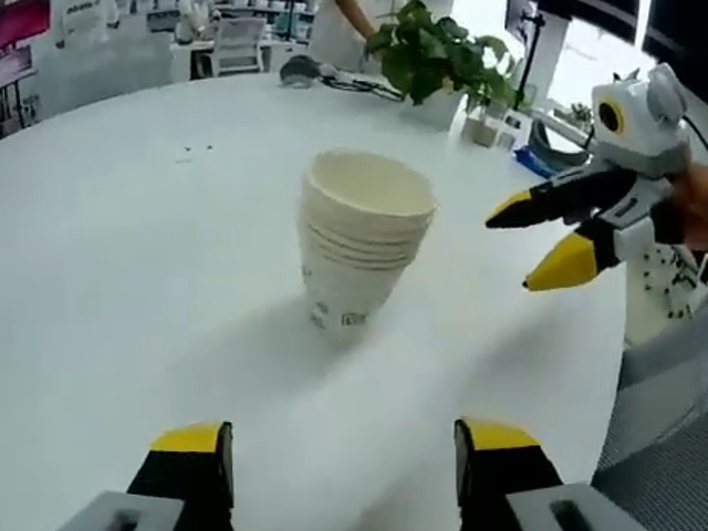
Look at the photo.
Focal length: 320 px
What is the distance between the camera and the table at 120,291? About 221 mm
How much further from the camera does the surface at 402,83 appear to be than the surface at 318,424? About 509 mm
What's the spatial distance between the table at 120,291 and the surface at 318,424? About 196 mm
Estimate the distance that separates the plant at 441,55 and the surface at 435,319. About 605 mm
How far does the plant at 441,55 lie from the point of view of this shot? About 582 mm
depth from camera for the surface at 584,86 About 3652 mm
